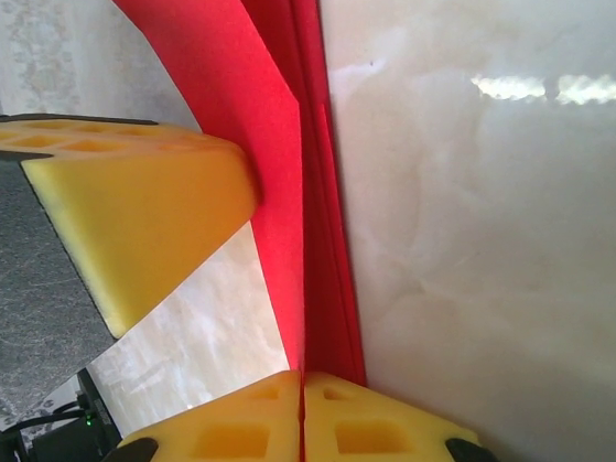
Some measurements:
lens-to-point at (x=391, y=429) distance (inches): 2.8
lens-to-point at (x=319, y=60) distance (inches): 2.8
lens-to-point at (x=608, y=416) distance (inches): 2.0
lens-to-point at (x=187, y=55) distance (inches): 4.0
lens-to-point at (x=344, y=404) distance (inches): 2.9
lens-to-point at (x=280, y=131) distance (inches): 3.2
